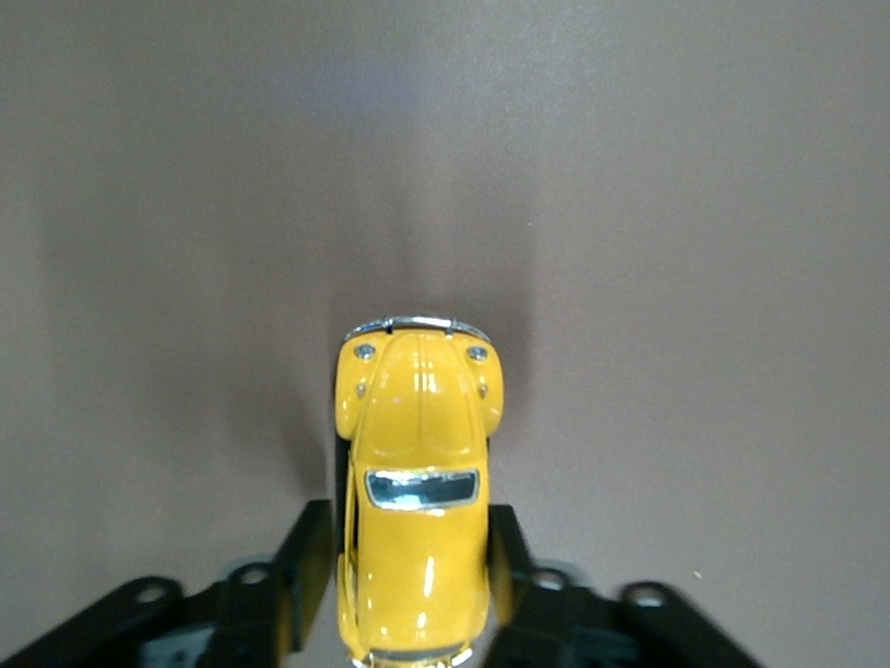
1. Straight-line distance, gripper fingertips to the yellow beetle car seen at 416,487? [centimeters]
About 3.5 cm
